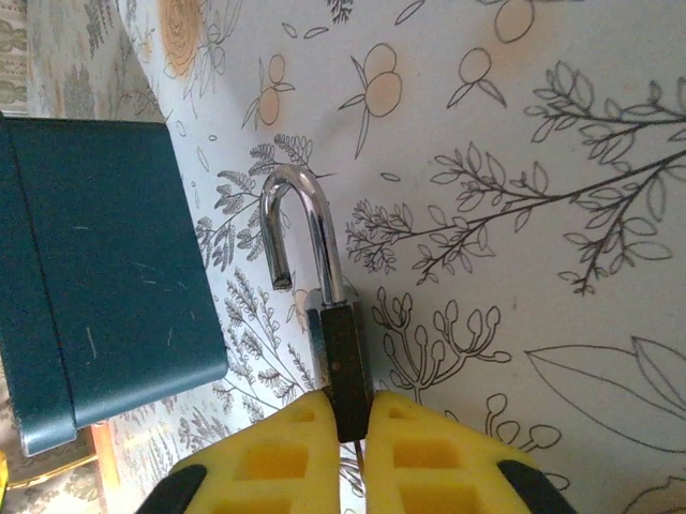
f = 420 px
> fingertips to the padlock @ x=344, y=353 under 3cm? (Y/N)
Y
